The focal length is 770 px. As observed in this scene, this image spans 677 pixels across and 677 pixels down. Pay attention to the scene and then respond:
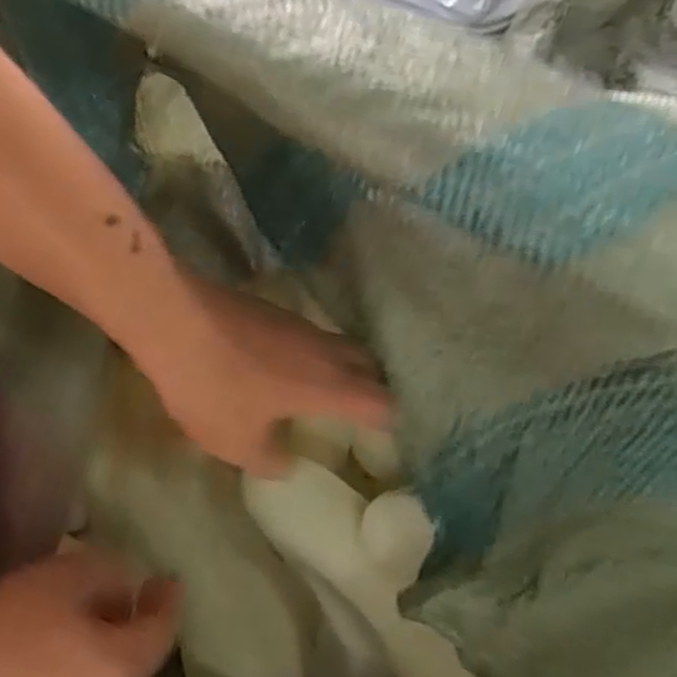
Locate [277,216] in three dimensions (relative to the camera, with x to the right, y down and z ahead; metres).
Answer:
(-0.036, -0.070, 0.424)

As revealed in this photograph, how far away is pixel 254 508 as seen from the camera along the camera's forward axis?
50.1 cm

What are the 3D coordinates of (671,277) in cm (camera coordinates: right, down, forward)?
(12.1, -2.7, 31.6)

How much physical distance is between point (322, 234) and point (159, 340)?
5.74 inches

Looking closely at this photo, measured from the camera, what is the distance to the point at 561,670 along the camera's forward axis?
1.282 feet

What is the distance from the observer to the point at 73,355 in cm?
44.2

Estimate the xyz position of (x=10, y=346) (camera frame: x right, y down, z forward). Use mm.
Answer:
(-195, 4, 431)

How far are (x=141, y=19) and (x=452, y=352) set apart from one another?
0.233m

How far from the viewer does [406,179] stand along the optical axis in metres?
0.311

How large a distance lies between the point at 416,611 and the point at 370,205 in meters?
0.200

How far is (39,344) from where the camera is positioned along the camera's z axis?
1.432 feet

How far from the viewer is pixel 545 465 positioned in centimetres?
42.2

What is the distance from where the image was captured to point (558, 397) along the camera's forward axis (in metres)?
0.419

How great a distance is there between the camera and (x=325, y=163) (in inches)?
15.69

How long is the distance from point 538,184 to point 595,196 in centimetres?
2.1

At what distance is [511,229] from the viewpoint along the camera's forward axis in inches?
12.25
